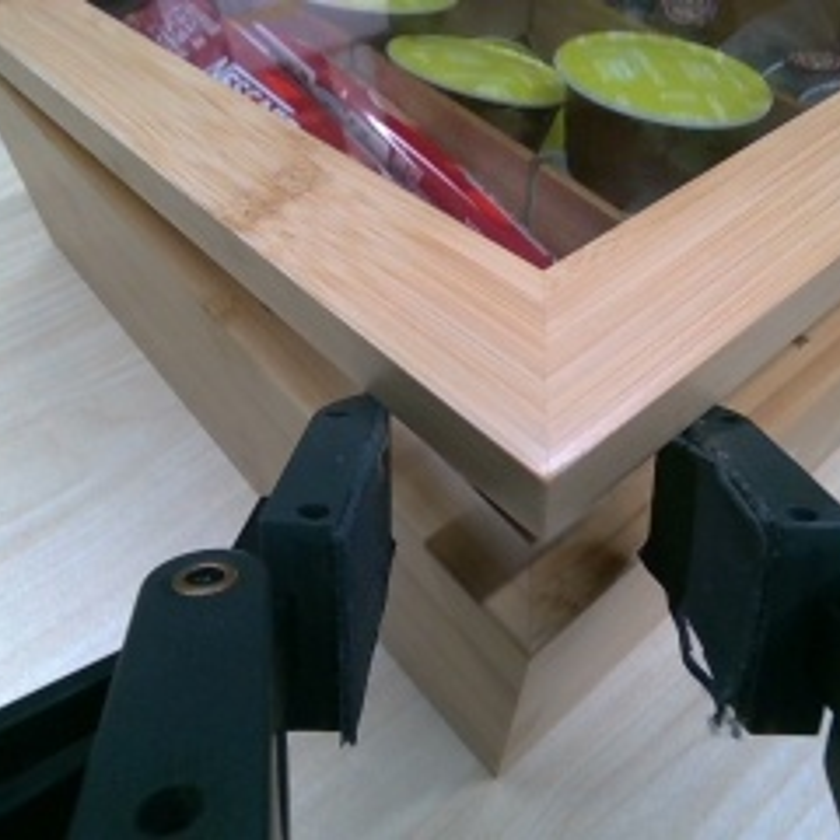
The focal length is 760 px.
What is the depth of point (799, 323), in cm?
10.2
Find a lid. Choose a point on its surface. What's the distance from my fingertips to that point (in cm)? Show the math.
Where the fingertips would meet: at (526, 470), depth ≈ 11.4 cm
Lid: at (656, 78), depth ≈ 18.0 cm
Forward = object depth - fingertip depth = 18.0 - 11.4 = 6.6 cm
Right of the fingertips ≈ 3.7 cm
Down from the fingertips ≈ -8.9 cm
Distance = √(forward² + right² + down²) = √(6.6² + 3.7² + (-8.9)²) = 11.7 cm
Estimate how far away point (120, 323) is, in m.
0.23
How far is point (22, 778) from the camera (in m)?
0.06
